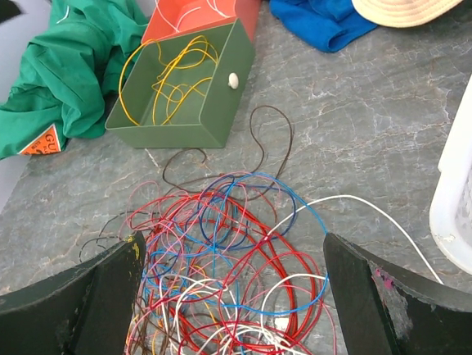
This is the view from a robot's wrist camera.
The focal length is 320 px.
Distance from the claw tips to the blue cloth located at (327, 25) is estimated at 41 cm.
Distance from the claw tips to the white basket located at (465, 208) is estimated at 17 cm.
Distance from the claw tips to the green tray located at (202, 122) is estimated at 28 cm.
